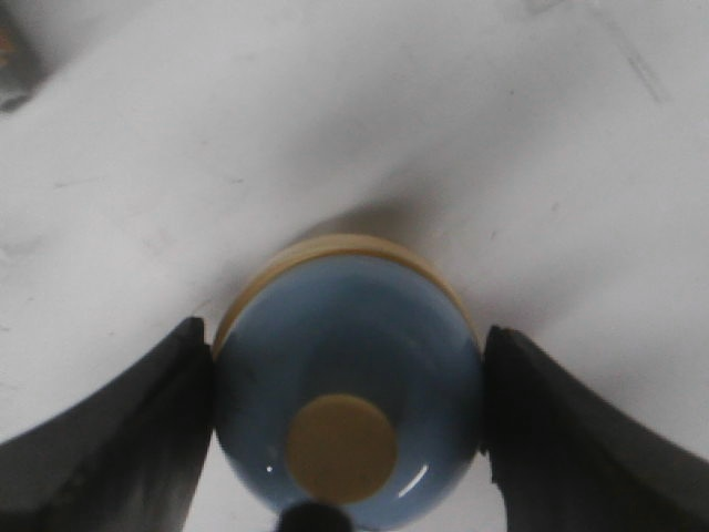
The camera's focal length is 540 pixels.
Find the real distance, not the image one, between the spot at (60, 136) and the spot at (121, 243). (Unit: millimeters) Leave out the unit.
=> 36
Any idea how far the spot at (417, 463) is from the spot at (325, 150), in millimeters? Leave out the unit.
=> 92
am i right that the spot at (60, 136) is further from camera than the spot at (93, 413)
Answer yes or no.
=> Yes.
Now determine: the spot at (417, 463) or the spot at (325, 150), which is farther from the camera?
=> spot at (325, 150)
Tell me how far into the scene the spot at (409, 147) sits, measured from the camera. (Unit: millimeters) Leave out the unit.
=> 156
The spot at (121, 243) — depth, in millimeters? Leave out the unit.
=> 162
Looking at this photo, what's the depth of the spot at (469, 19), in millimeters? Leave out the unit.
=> 154
